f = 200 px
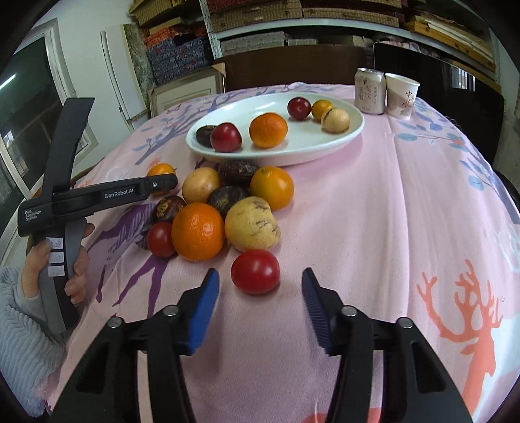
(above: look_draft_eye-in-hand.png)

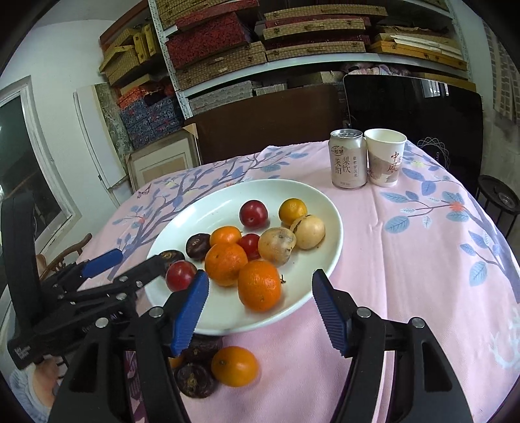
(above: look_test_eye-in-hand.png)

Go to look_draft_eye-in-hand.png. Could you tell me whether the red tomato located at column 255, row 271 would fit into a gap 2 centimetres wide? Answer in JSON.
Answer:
{"result": false}
